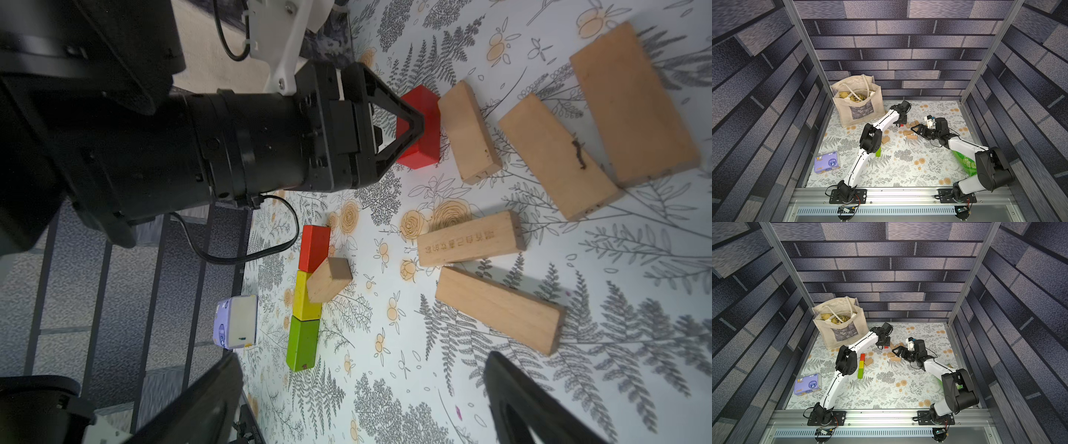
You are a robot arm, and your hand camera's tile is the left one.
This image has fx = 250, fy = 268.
[request] gripper pushed 0.2 m where it points... still short of the red block at pixel 422,154?
[reply] no
[request] Which way must you shift to be aligned with the red block at pixel 422,154: left or right?
[reply] Right, no doubt.
[request] Compute the up-down displacement of the red block at pixel 422,154 from the gripper's pointing axis in the end effector's frame.
[reply] It's 0.043 m up.
